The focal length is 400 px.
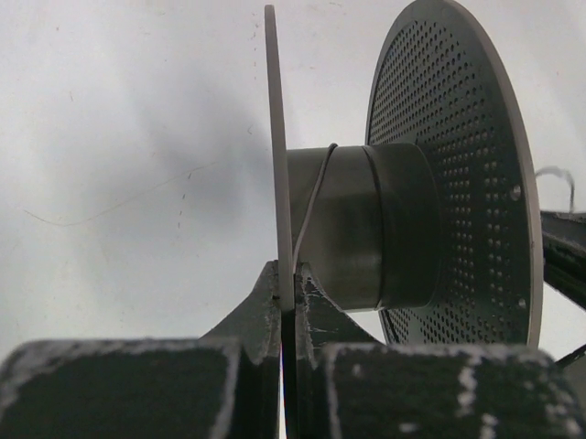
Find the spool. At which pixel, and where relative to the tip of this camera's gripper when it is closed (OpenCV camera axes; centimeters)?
(363, 229), offset (2.8, -1.5, 0.6)

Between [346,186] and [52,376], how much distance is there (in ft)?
0.45

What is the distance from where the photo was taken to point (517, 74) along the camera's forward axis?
43.3 centimetres

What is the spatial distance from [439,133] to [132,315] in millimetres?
289

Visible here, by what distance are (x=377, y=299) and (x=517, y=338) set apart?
6.2cm

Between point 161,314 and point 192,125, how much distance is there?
17.2 centimetres

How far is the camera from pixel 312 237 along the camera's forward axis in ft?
0.50

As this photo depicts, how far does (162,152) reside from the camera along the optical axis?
1.174 ft

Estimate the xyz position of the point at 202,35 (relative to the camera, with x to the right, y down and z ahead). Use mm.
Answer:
(-88, -179, 381)

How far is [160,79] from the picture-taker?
1.207 ft

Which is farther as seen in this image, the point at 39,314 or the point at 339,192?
the point at 39,314

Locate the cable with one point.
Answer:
(307, 217)

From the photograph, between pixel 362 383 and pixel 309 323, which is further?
pixel 309 323

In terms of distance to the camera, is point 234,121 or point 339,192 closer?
point 339,192

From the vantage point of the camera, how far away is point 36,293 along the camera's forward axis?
32.3 cm

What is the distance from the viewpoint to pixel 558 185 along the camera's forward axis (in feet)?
1.38

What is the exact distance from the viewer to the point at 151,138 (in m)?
0.36

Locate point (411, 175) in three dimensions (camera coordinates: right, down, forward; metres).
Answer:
(0.048, -0.018, 0.160)

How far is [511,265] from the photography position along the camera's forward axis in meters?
0.11
